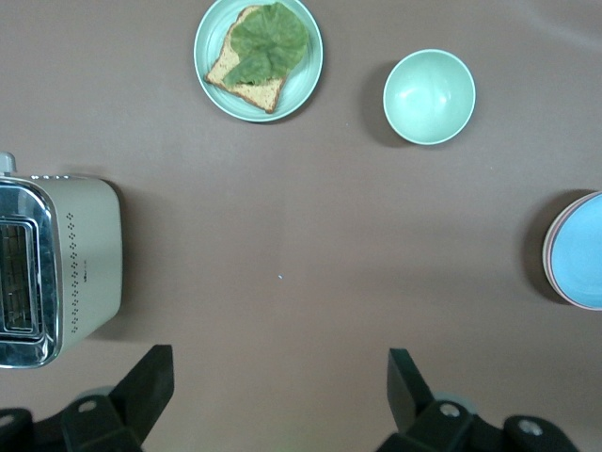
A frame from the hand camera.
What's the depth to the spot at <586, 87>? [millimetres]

About 575 millimetres.

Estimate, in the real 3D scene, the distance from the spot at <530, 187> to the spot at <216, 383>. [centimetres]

About 64.1 centimetres.

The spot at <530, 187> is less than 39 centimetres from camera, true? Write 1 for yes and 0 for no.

0

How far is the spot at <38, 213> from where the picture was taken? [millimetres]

About 439 millimetres.

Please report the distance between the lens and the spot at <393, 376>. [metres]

About 0.140 metres.

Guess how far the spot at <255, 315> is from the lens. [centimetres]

About 64.2 centimetres.

